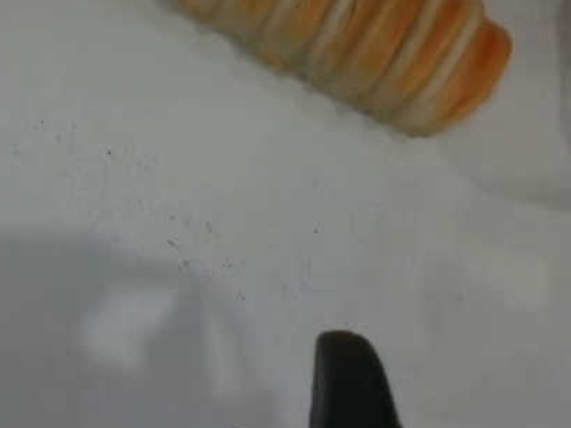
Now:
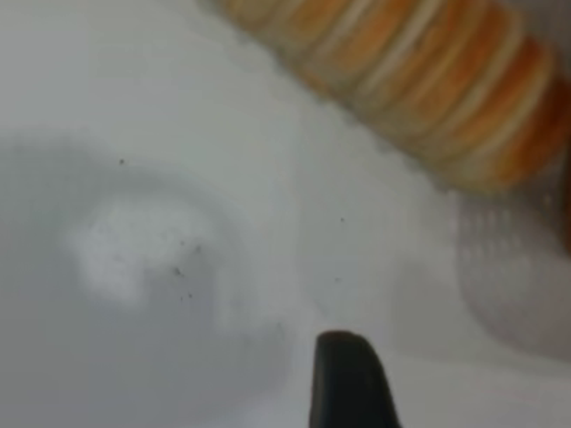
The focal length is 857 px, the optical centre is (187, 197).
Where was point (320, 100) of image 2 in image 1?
[279, 75]
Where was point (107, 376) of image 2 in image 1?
[122, 342]
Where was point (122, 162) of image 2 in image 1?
[110, 152]
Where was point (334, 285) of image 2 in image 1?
[314, 237]
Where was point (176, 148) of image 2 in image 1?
[155, 134]
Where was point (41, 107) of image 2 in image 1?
[31, 113]
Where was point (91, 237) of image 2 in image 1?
[91, 222]
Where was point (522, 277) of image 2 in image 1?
[483, 208]
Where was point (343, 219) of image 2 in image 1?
[314, 177]
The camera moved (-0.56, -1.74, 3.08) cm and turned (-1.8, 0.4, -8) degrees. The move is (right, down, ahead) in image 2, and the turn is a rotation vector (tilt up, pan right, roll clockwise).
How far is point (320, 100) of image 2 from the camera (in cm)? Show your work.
Same point in image 1: (279, 75)
Lens distortion: small
Corrected for the turn = (279, 75) rotated by (1.8, -0.4, 8) degrees = (291, 61)
Disparity in y = 61 - 100 = -39 px
Pixels from centre = 61 - 197 = -136 px
Depth = (focal length * move down - pixels from centre * move ahead) / disparity = (857 * (-1.74) - (-136) * 3.08) / (-39) = (-1491.18 - (-418.88)) / (-39) = -1072.3 / (-39) = 27.5 cm
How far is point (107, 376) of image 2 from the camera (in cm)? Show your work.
Same point in image 1: (122, 342)
Lens distortion: small
Corrected for the turn = (122, 342) rotated by (1.8, -0.4, 8) degrees = (99, 304)
Disparity in y = 304 - 376 = -72 px
Pixels from centre = 304 - 197 = 107 px
Depth = (focal length * move down - pixels from centre * move ahead) / disparity = (857 * (-1.74) - 107 * 3.08) / (-72) = (-1491.18 - 329.56) / (-72) = -1820.74 / (-72) = 25.3 cm
